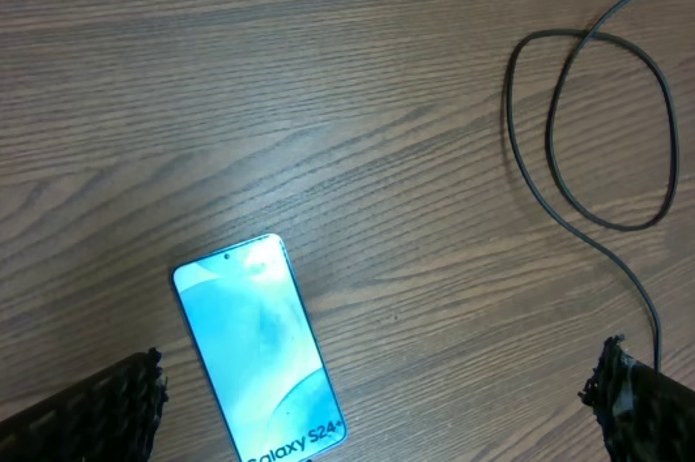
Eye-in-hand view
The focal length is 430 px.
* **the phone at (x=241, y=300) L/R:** left
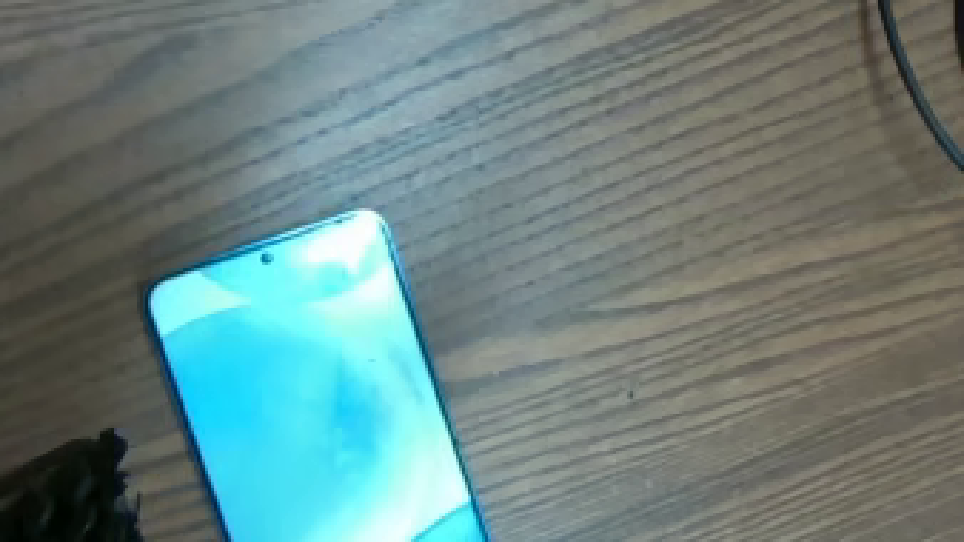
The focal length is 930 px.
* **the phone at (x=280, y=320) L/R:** left
